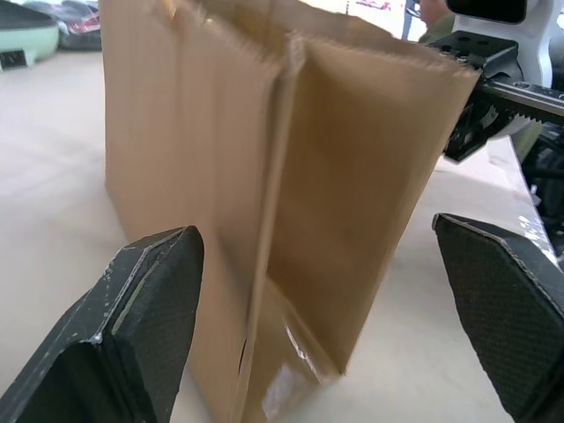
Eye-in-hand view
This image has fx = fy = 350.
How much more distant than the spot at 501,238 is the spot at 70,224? By about 13.9 centimeters.
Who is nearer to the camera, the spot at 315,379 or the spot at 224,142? The spot at 224,142 is closer.
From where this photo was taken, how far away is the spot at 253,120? Looks like 7.4 centimeters.
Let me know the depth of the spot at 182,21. Looks like 9.9 centimeters.
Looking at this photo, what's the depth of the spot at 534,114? Roughly 14.1 centimeters from the viewpoint.
